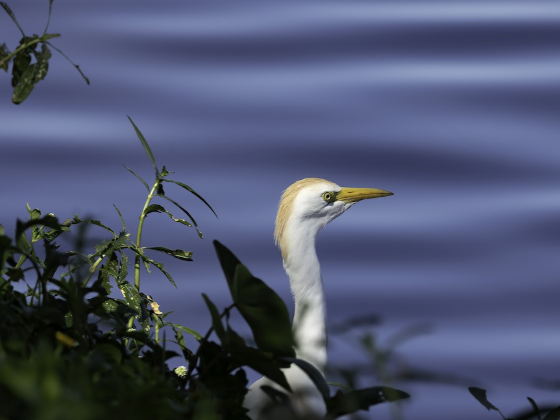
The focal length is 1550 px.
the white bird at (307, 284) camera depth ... 178 cm.
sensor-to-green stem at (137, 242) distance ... 135 cm.
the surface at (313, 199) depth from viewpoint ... 188 cm.
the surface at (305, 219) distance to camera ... 185 cm.
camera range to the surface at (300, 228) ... 184 cm.
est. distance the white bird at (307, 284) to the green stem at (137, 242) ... 45 cm.
